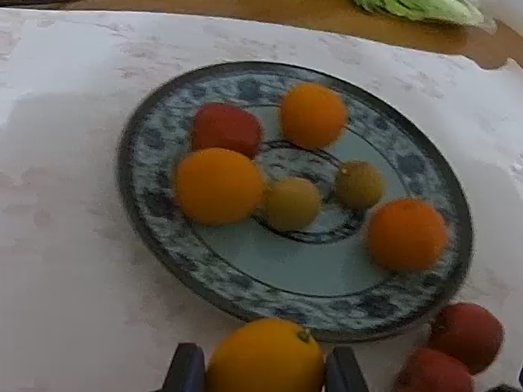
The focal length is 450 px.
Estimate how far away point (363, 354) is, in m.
0.178
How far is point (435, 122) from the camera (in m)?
0.300
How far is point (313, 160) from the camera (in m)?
0.237
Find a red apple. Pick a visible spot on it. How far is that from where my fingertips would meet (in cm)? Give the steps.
Where the fingertips would meet: pixel (259, 359), depth ≈ 13.1 cm
Red apple: pixel (219, 124), depth ≈ 19.8 cm
Forward = object depth - fingertip depth = 19.8 - 13.1 = 6.7 cm
Right of the fingertips ≈ -1.8 cm
Down from the fingertips ≈ -8.7 cm
Total distance = √(forward² + right² + down²) = √(6.7² + (-1.8)² + (-8.7)²) = 11.1 cm
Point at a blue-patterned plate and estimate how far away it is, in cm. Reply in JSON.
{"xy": [314, 278], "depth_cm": 19.1}
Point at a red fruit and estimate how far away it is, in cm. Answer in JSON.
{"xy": [466, 331], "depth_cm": 16.6}
